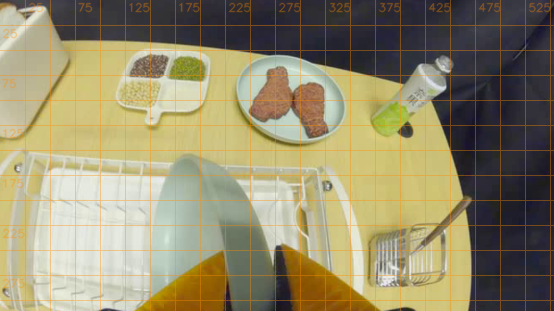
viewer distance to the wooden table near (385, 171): 479 mm
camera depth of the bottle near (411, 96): 410 mm
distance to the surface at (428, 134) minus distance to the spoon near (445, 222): 287 mm
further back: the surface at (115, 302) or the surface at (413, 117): The surface at (413, 117)
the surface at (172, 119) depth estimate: 420 mm
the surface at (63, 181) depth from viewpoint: 304 mm
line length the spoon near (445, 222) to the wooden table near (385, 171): 199 mm
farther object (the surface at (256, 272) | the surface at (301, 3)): The surface at (301, 3)
